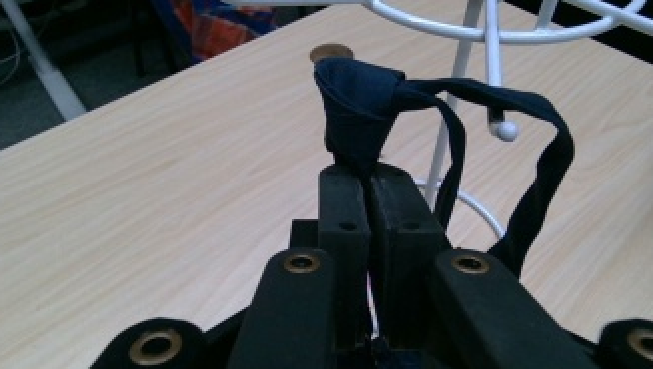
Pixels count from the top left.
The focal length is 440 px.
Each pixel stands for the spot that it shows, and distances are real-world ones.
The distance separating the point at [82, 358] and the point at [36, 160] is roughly 0.202 meters.
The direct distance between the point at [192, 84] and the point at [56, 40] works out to 1.664 meters.
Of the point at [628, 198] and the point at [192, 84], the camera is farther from the point at [192, 84].
